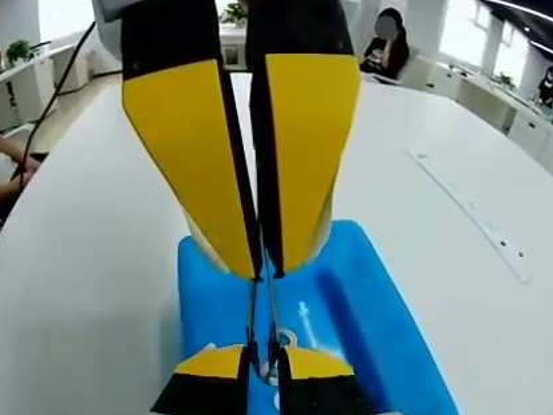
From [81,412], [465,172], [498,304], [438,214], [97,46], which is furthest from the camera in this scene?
[97,46]

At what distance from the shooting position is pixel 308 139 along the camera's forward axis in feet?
0.186

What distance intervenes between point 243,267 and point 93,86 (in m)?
4.495

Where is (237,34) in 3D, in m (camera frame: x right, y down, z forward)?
(-0.335, -1.561, 2.188)

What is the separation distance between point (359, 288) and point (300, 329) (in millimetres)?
49

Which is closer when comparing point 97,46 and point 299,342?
point 299,342

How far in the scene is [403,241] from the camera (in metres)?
0.260

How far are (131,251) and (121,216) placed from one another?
0.051 m

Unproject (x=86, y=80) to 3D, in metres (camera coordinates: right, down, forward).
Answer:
(-2.832, -1.952, 3.258)

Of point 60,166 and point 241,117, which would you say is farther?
point 241,117

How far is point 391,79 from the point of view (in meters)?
1.954

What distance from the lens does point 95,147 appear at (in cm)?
35.3

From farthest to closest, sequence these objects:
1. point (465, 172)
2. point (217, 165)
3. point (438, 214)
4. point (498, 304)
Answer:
point (465, 172) > point (438, 214) > point (498, 304) > point (217, 165)

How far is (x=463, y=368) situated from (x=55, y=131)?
3076 mm

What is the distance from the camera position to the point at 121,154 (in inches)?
13.45

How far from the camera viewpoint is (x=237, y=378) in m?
0.078

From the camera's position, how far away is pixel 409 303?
205 mm

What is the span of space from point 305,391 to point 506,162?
2.288 feet

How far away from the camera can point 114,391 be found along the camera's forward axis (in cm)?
12.7

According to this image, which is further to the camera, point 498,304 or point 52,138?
point 52,138

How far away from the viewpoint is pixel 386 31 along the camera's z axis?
177.0 centimetres

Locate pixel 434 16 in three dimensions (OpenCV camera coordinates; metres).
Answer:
(2.437, -2.959, 3.120)

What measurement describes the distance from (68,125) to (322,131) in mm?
3044
